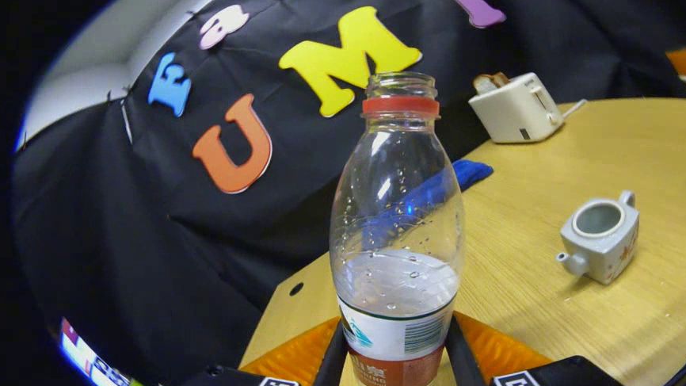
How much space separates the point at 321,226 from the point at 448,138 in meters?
0.47

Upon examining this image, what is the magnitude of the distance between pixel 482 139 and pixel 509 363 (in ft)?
2.35

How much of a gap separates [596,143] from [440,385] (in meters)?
0.47

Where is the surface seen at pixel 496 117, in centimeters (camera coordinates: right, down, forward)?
(32.8, -20.1, 46.5)

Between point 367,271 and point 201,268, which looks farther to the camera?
point 201,268

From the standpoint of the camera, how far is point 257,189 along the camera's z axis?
0.74 meters

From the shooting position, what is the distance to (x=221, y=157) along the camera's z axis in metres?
0.74

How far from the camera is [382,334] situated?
0.09 metres

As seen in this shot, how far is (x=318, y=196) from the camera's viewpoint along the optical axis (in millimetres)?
718

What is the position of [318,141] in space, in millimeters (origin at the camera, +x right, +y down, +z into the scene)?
(-70, -160, 682)

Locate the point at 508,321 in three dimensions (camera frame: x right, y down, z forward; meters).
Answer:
(0.132, 0.121, 0.150)

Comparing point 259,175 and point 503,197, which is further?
point 259,175

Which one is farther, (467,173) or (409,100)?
(467,173)

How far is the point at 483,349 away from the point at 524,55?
87.8 cm

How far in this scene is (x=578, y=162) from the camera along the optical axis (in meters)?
0.26

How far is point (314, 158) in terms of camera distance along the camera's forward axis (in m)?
0.69

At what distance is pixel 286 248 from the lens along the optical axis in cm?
77.7

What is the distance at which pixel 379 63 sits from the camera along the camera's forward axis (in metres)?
0.62

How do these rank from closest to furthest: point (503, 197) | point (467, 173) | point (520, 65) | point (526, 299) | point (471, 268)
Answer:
point (526, 299) → point (471, 268) → point (503, 197) → point (467, 173) → point (520, 65)

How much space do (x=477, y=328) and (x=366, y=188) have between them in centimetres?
9.6

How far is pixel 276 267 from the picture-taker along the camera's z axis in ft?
2.66

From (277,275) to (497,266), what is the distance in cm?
74.7

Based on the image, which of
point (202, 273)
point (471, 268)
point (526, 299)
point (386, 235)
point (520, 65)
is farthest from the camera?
point (202, 273)
